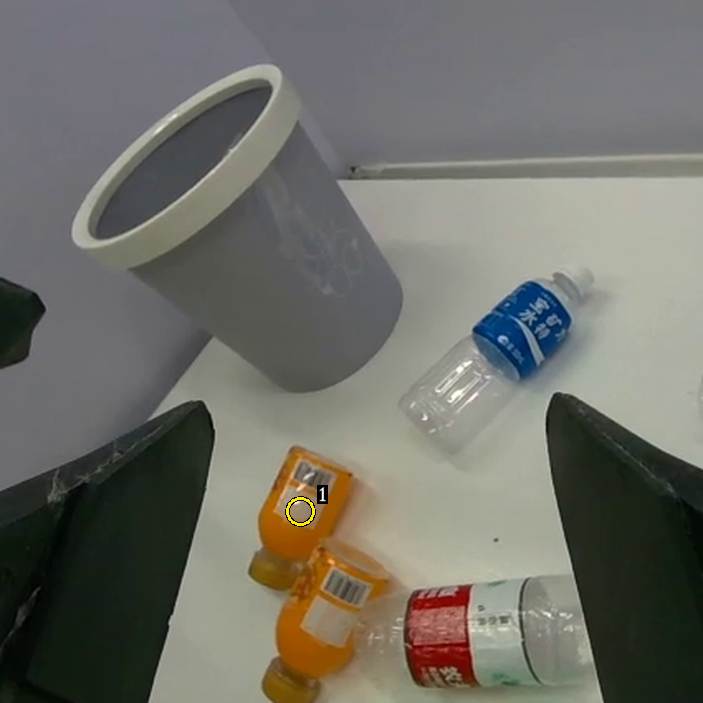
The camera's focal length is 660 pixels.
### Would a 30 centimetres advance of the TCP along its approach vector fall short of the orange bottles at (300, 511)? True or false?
false

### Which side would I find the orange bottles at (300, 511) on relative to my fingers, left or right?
left

